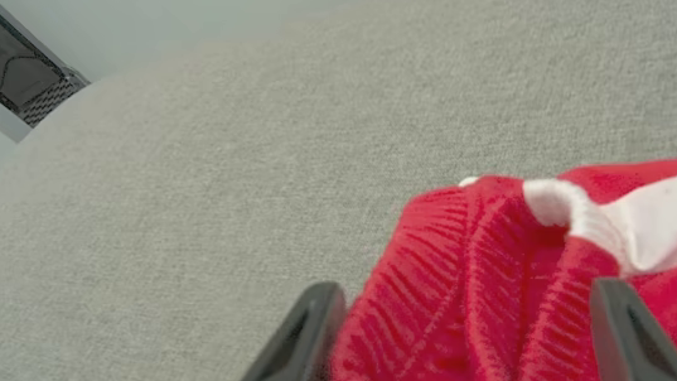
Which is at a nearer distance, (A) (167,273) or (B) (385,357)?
(B) (385,357)

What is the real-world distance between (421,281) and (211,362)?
0.127 metres

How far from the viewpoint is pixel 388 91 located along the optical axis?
0.278m

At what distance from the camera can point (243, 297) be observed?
0.238 metres

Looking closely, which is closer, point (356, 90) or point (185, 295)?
point (185, 295)

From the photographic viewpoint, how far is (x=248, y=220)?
10.61 inches

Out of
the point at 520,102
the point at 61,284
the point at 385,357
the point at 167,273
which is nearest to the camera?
the point at 385,357

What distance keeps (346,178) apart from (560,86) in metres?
0.089

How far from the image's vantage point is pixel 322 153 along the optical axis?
0.273m

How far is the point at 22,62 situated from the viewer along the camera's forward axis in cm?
191.6

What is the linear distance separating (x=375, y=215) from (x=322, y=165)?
0.160ft

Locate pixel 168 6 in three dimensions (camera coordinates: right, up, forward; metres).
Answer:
(-0.226, 0.247, 0.920)

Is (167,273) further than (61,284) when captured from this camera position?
No

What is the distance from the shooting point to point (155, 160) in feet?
1.185

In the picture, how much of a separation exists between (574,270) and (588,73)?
11.8cm

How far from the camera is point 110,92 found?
51.5 cm

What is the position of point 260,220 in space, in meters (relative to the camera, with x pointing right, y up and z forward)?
(-0.031, -0.013, 0.265)

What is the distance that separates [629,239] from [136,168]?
0.298 metres

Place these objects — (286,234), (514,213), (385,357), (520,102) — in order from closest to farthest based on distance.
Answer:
(385,357)
(514,213)
(520,102)
(286,234)

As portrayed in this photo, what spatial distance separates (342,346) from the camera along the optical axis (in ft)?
0.343

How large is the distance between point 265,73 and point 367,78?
0.089 metres

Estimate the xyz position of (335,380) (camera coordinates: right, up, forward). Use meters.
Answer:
(0.000, -0.030, 0.099)

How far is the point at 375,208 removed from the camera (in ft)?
0.749
